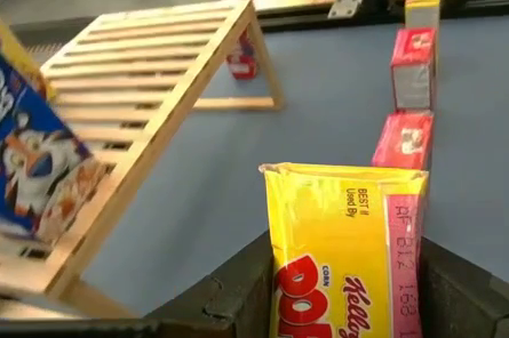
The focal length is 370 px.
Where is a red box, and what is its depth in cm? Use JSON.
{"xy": [405, 142], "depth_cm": 31.5}
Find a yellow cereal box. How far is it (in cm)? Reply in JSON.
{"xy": [343, 209], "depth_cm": 8.7}
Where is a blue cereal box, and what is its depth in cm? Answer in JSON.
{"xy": [18, 171], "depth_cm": 23.4}
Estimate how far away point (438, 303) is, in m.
0.075
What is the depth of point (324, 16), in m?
0.728
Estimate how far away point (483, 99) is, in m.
0.509
